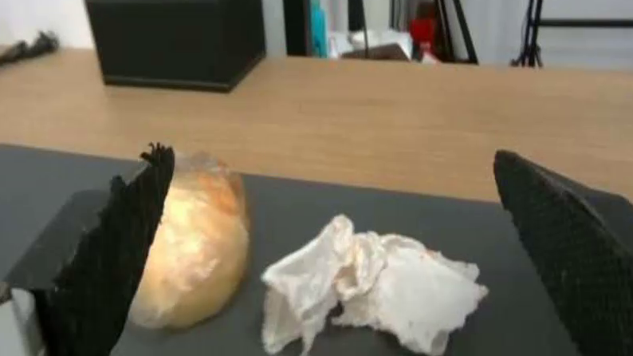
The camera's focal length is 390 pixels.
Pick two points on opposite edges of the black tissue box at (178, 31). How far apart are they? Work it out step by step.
True size ≈ 23.2 cm
Endpoints: (93, 35), (263, 29)
Size in the image = √((263 - 93)² + (35 - 29)²) = 170 px
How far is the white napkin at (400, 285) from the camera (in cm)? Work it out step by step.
True size ≈ 11.6 cm
Endpoints: (268, 291), (475, 282)
Size in the image = √((475 - 268)² + (291 - 282)²) = 207 px
Depth = focal length × true size / size in the image = 390 × 11.6 / 207 = 21.9 cm
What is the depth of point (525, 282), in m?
0.23
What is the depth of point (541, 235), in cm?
10.2
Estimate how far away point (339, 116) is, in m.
0.41
